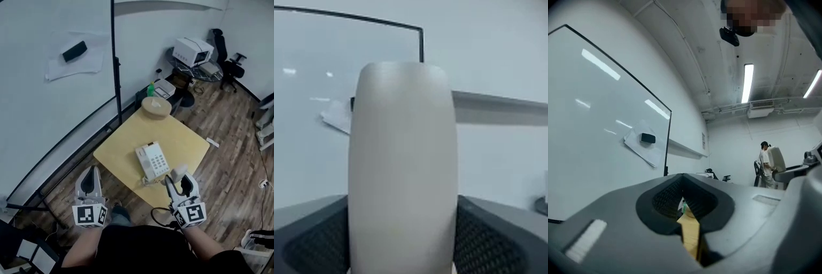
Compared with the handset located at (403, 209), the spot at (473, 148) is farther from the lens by 116.8cm.
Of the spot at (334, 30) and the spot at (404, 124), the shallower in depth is the spot at (404, 124).
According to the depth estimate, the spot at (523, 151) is 142.1cm from the camera.
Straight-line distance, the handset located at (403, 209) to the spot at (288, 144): 67.4cm.
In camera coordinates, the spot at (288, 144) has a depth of 61.4cm.
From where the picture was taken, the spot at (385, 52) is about 76.0cm away.
